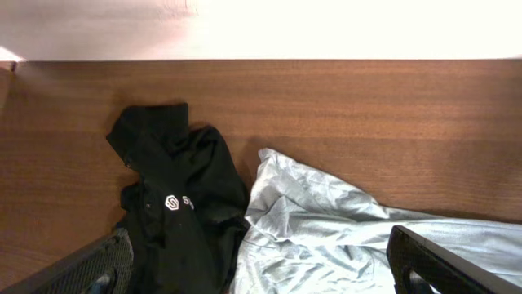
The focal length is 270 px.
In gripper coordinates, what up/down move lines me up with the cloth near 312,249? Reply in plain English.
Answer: The up/down offset of the cloth near 312,249 from the tool axis, in the gripper's own frame, is 23.4 cm down.
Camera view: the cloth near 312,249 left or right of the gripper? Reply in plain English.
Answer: The cloth near 312,249 is positioned to the gripper's right.
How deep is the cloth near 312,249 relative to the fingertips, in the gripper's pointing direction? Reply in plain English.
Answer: The cloth near 312,249 lies ahead of the gripper tips, along the gripper axis, by 21.2 cm.
